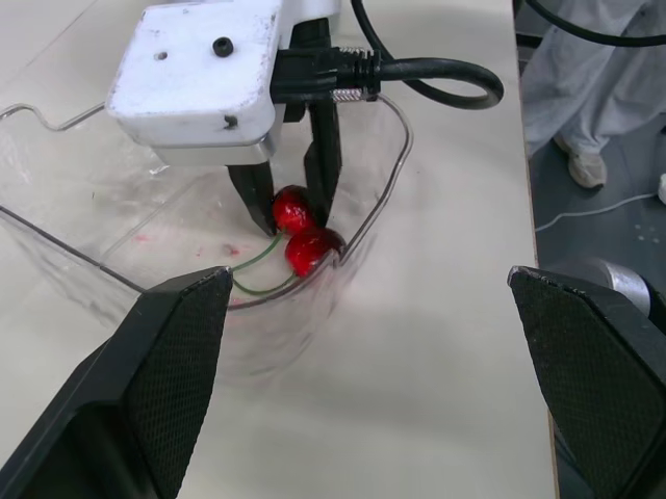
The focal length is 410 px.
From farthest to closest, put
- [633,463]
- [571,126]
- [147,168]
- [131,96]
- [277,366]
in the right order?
1. [571,126]
2. [147,168]
3. [277,366]
4. [131,96]
5. [633,463]

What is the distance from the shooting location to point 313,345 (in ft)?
0.669

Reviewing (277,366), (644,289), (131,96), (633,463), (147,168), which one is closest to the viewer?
(633,463)

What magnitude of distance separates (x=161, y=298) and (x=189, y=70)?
72 millimetres

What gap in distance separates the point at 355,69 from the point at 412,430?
0.151m

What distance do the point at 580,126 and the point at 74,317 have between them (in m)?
1.414

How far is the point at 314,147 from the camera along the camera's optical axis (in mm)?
187

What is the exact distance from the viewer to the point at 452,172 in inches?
10.78

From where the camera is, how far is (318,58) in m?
0.119

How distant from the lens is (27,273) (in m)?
0.214

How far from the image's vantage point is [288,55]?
12.0cm

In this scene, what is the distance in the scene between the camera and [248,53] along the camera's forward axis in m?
0.114

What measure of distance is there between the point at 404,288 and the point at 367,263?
2.5 cm

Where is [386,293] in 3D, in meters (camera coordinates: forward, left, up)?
(0.222, -0.028, -0.025)

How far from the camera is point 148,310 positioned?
0.070 m

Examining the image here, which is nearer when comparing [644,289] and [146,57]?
[146,57]

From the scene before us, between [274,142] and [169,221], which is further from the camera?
[169,221]

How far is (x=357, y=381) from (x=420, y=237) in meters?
0.094

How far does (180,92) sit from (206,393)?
0.078m

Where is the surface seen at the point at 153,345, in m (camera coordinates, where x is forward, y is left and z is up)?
(0.062, 0.028, -0.015)

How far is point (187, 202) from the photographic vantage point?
250mm

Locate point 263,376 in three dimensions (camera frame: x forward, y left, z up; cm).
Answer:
(19.4, 3.3, -6.1)
